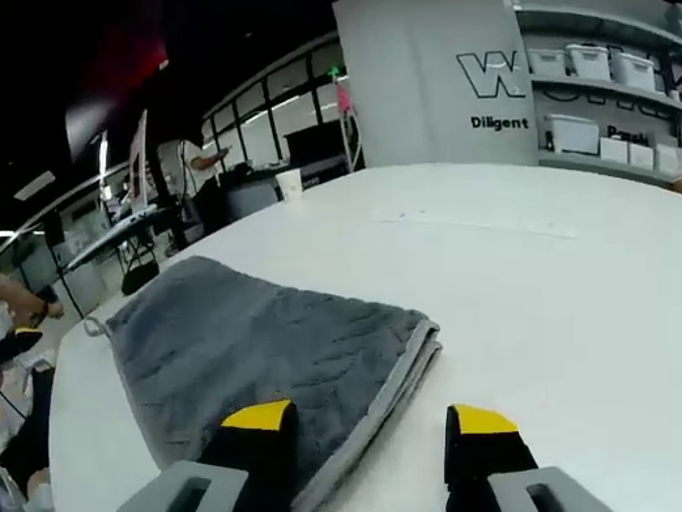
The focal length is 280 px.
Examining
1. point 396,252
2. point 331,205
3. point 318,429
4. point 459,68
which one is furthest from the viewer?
point 459,68

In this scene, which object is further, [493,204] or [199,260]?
[493,204]

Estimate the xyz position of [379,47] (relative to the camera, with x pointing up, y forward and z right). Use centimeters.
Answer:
(206.5, 212.8, 32.3)

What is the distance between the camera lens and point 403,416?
13.0cm

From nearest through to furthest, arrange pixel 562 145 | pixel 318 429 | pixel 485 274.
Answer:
pixel 318 429, pixel 485 274, pixel 562 145

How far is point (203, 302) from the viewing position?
25.1 centimetres

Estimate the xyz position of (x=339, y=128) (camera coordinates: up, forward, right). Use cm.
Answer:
(148.2, 297.1, -4.3)

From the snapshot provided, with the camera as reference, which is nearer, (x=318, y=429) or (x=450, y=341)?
(x=318, y=429)

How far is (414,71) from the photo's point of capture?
6.927ft

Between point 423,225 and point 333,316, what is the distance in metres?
0.255

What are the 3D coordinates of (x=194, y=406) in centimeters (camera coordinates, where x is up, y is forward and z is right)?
(-9.5, 14.1, -9.8)

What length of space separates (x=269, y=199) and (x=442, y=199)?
1968 mm

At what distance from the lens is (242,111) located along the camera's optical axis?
4.531 metres

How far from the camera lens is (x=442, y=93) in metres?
2.137

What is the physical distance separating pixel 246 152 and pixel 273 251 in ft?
17.258

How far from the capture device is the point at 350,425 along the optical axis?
0.106 metres

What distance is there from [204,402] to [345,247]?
0.886 ft

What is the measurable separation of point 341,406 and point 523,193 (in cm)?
53.6

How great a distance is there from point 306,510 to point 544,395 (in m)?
0.138

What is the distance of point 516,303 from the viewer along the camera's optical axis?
189 mm

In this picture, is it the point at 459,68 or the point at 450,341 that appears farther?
the point at 459,68

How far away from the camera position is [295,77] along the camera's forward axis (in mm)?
3546

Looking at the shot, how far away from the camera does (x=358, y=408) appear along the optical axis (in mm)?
113
